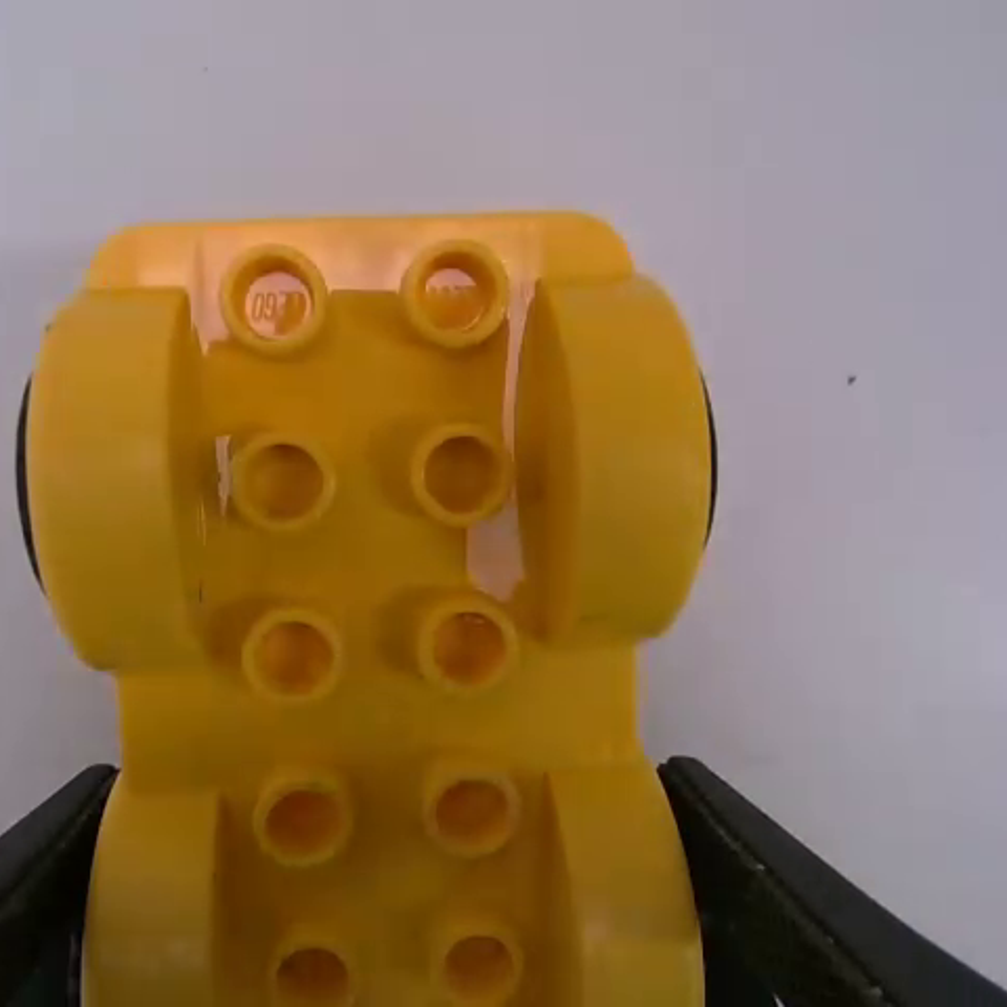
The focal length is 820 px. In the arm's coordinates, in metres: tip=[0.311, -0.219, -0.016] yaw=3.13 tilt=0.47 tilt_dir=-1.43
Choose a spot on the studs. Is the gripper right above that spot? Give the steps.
Studs: pixel (294, 657)
Going straight down, the gripper lands at: (397, 808)
Error right in the picture: about -0.008 m
Error up in the picture: about 0.021 m
Picture right, in the arm's axes = (cos(yaw), sin(yaw)) = (cos(3.13), sin(3.13)) = (-1.000, 0.012)
Picture up, in the arm's axes = (-sin(yaw), cos(yaw)) = (-0.012, -1.000)
Move = error right * picture right + error up * picture up = -0.008 * (-1.000, 0.012) + 0.021 * (-0.012, -1.000) = (0.008, -0.021) m
Goal = tip + move = (0.311, -0.219) + (0.008, -0.021) = (0.319, -0.240) m
Length of the move = sqrt(0.008^2 + (-0.021)^2) = 0.022 m
Lined up (within 0.02 m)? 0.022 >= 0.02, so no
